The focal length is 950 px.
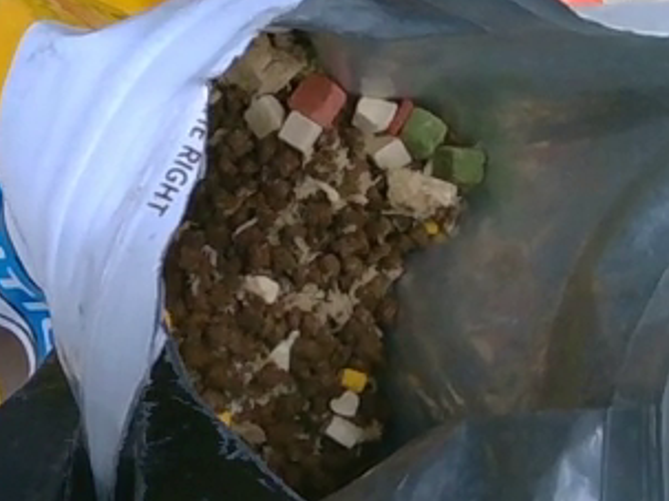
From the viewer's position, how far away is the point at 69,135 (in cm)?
10.3

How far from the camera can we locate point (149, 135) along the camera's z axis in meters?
0.100

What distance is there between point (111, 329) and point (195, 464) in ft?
0.064

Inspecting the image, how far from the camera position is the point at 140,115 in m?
0.101

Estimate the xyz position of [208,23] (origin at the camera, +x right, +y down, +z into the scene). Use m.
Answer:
(-0.015, -0.026, 0.106)

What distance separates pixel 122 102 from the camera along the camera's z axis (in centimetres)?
10.2

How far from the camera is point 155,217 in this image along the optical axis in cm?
9.7

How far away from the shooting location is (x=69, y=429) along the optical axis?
92mm

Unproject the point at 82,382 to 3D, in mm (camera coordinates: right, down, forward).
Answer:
(-27, 14, 101)

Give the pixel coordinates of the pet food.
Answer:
(285, 268)

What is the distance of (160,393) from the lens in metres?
0.104

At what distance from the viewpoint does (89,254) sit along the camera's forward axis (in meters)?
0.099
